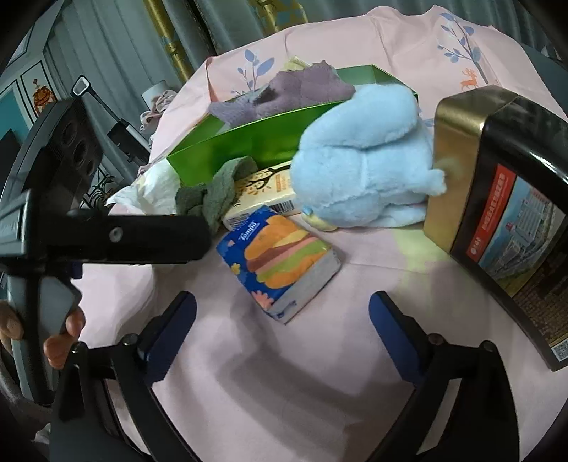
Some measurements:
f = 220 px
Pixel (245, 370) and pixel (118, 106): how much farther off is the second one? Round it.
99cm.
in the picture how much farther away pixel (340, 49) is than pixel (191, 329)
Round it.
23cm.
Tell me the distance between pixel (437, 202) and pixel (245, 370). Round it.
14cm.
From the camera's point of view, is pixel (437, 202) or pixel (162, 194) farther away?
Pixel (162, 194).
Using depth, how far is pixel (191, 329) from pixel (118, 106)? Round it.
187cm.
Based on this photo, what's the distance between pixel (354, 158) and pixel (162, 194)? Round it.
23cm.
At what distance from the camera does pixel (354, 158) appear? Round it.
10cm.
